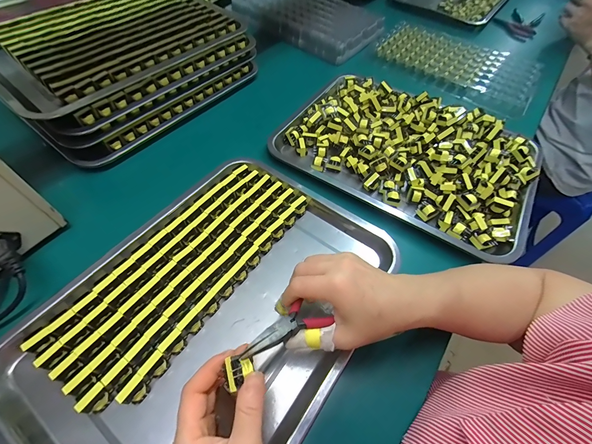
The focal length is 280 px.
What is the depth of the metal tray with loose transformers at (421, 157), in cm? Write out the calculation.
Edge pixels: (276, 129), (524, 252)
True size ≈ 45.0 cm
Size in the image = √((524 - 276)² + (252 - 129)²) = 277 px
Distance = focal length · true size / size in the image = 280 · 45.0 / 277 = 45.5 cm
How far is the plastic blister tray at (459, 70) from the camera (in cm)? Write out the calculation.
Edge pixels: (380, 39), (533, 96)
True size ≈ 37.6 cm
Size in the image = √((533 - 380)² + (96 - 39)²) = 163 px
Distance = focal length · true size / size in the image = 280 · 37.6 / 163 = 64.6 cm
